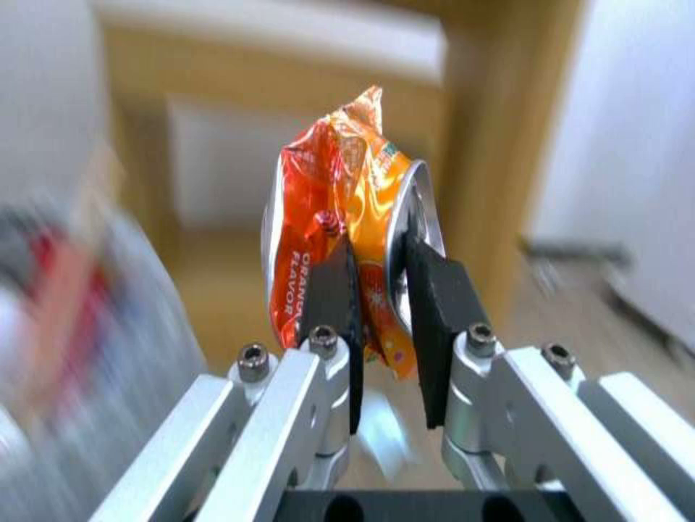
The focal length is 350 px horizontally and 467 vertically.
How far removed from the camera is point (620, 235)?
4.549 ft

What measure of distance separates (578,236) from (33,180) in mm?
1828

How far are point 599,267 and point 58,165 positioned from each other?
1.907 metres

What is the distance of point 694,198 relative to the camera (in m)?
0.973

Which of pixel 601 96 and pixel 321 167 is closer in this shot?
pixel 321 167

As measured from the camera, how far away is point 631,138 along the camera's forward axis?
1.265 meters

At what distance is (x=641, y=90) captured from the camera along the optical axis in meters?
1.216

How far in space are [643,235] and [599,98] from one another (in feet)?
1.739

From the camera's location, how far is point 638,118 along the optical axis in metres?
1.246

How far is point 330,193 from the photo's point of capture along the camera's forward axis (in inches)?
5.56

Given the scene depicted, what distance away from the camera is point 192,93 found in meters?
0.559

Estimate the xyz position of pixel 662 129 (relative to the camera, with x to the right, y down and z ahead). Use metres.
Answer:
(1.158, -0.351, 1.275)

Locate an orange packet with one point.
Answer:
(339, 239)

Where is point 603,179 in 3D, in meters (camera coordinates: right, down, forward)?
(0.955, -0.217, 1.296)

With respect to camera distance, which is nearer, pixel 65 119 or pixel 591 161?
pixel 65 119

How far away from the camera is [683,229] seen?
994 millimetres

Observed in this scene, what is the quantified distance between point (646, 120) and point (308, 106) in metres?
1.332

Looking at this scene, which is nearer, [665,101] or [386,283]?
[386,283]
